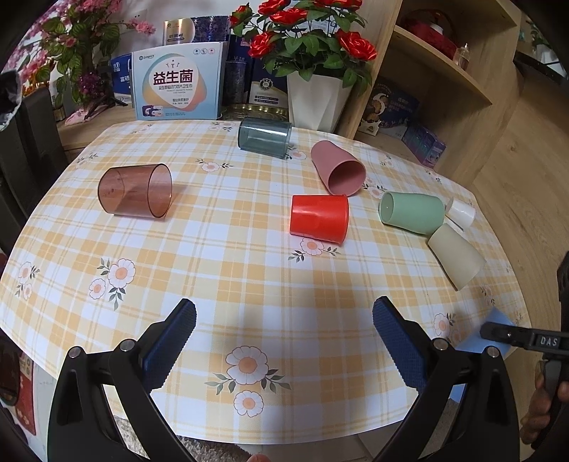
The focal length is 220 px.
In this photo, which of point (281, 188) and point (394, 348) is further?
point (281, 188)

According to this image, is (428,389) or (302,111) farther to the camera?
(302,111)

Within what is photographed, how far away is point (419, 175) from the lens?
52.7 centimetres

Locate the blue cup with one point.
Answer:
(494, 314)

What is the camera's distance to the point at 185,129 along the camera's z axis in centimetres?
43.3

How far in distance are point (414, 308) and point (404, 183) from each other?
0.336m

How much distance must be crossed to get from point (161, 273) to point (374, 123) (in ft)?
2.561

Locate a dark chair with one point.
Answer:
[32,142]

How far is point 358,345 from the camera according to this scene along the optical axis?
0.208m

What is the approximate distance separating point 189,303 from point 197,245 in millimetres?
159

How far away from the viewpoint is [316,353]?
0.197m

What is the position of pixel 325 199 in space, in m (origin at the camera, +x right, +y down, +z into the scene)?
(0.051, -0.044, 0.258)

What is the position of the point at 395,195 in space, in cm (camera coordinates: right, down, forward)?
(18.0, -6.5, 31.2)

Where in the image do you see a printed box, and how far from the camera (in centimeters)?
(176, 87), 44.9 centimeters

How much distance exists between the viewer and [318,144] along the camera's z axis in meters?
0.380

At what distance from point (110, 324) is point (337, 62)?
0.551m

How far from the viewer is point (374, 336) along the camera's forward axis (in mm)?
217

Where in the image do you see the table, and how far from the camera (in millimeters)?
(249, 284), 232 millimeters

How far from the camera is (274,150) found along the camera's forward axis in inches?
15.22

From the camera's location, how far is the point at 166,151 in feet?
1.198

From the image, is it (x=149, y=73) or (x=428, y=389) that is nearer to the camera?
(x=428, y=389)
